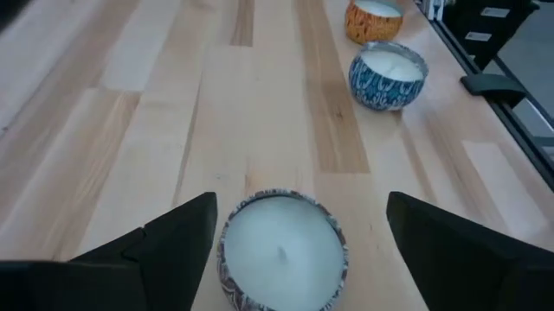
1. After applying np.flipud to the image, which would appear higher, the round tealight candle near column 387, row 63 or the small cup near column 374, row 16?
The round tealight candle.
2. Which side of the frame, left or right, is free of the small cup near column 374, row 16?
Left.
